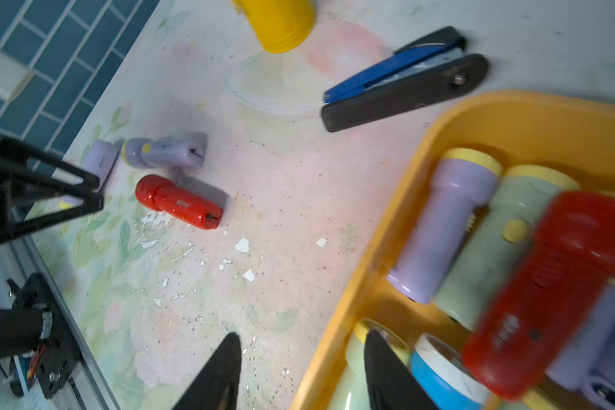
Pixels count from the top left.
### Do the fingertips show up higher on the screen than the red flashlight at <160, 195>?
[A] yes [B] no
[B] no

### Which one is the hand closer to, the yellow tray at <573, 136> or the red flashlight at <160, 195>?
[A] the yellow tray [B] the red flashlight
[A] the yellow tray

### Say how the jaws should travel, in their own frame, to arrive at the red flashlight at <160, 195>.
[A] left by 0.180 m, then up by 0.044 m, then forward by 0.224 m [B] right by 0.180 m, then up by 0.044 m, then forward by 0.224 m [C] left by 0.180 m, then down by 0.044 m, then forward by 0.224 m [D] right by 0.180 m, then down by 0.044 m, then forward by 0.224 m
[C] left by 0.180 m, then down by 0.044 m, then forward by 0.224 m

